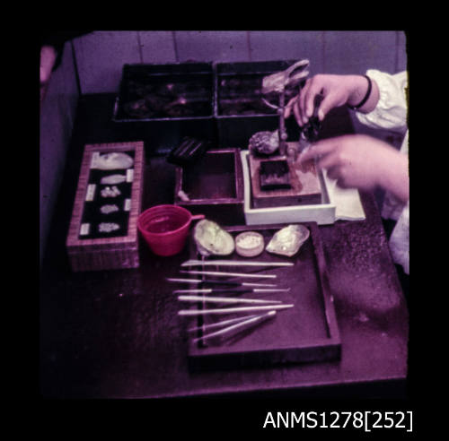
What gripper opening do I need for the wicker box @ [94, 213], in m?
=> 0.11 m.
Measured side to side, is the red plastic cup larger than 0.12 m? Return a boolean.
=> False
Wider than 0.1 m? I mean the wooden tray @ [288, 324]. Return a boolean.
=> True
Find the distance between the wicker box @ [94, 213] and the camera. Report lengths in m.
=> 1.38 m.
